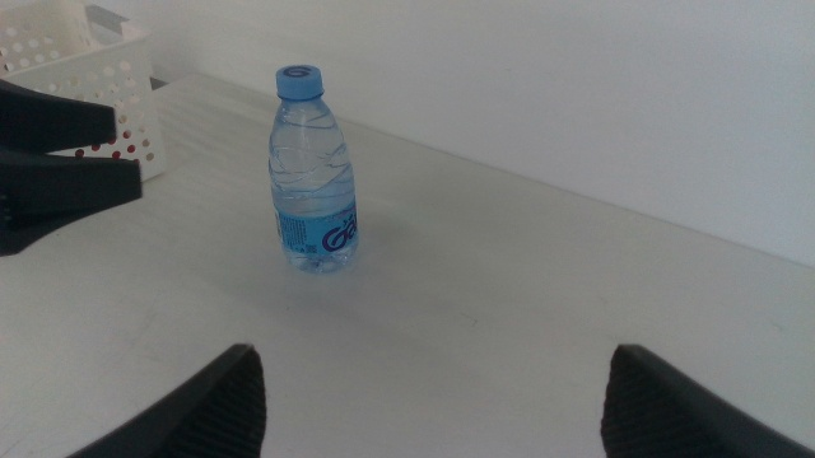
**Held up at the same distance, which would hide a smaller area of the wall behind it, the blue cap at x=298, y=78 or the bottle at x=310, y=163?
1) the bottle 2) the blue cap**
2)

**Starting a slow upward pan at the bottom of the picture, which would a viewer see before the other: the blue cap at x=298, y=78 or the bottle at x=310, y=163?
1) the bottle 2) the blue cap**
1)

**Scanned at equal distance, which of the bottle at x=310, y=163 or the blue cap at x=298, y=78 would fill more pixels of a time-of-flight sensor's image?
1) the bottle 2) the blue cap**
1)

